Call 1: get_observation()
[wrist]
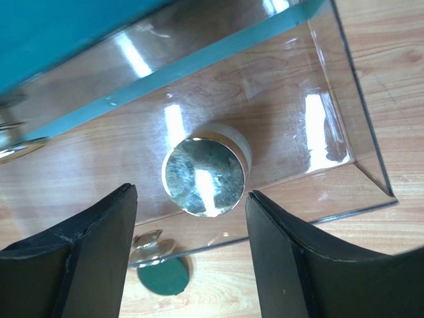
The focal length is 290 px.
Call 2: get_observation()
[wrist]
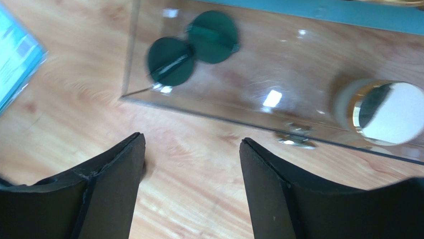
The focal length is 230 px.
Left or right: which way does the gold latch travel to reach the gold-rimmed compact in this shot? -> right
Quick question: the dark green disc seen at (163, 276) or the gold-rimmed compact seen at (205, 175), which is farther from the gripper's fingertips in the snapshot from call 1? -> the dark green disc
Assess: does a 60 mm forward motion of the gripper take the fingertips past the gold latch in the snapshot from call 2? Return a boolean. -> true
